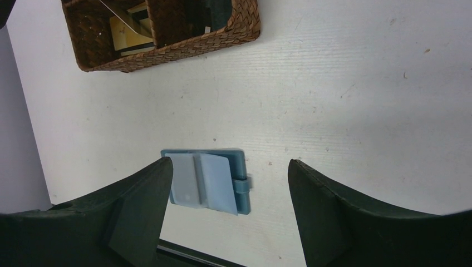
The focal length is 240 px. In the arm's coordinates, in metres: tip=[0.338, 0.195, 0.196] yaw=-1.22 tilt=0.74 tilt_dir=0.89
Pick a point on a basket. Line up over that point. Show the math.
Basket: pixel (87, 15)
Going straight down, the gripper lands at: (293, 114)
Error right in the image ~ -0.313 m
Error up in the image ~ 0.137 m
Image right, in the arm's axes = (cos(yaw), sin(yaw)) = (cos(-1.22), sin(-1.22)) = (0.344, -0.939)
Image up, in the arm's axes = (-sin(yaw), cos(yaw)) = (0.939, 0.344)
Move = error right * image right + error up * image up = -0.313 * (0.344, -0.939) + 0.137 * (0.939, 0.344) = (0.021, 0.341) m
Goal = tip + move = (0.338, 0.195) + (0.021, 0.341) = (0.359, 0.536) m
Distance to move = sqrt(0.021**2 + 0.341**2) = 0.342 m
Lined up to begin with (within 0.02 m)? 0.342 >= 0.02, so no
